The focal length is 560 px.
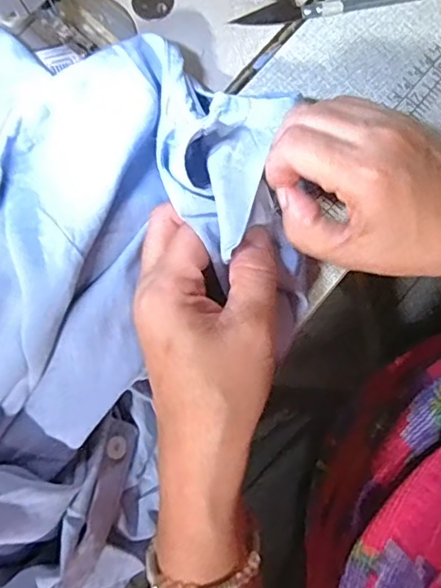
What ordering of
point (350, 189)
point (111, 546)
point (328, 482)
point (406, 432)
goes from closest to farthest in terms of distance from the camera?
1. point (350, 189)
2. point (111, 546)
3. point (406, 432)
4. point (328, 482)

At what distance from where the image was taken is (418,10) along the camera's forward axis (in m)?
0.300

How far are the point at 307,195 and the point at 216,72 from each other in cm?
10.3

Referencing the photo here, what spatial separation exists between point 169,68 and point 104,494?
0.688 ft

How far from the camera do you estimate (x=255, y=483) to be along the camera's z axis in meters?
0.485

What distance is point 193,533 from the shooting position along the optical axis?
0.845ft

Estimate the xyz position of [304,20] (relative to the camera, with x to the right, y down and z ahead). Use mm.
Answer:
(49, -160, 305)

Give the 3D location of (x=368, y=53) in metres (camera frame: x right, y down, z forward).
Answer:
(0.086, -0.141, 0.303)

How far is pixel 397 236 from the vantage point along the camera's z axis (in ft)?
0.778

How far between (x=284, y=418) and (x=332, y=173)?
0.330 metres

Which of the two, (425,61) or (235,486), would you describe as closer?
(235,486)

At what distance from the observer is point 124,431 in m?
0.299

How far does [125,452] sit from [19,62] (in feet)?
0.676

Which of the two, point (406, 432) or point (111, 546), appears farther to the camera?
point (406, 432)

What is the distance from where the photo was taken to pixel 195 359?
0.241 meters

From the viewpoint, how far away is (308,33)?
1.002 ft

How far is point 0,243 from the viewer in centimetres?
25.8

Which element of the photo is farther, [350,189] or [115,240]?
[115,240]

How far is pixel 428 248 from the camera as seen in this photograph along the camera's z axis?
243 mm

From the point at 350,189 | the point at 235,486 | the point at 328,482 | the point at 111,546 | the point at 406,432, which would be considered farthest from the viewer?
the point at 328,482

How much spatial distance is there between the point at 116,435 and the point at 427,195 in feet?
0.615

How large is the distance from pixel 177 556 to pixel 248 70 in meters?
0.245

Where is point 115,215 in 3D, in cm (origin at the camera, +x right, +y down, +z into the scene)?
(-5.0, -3.9, 27.5)
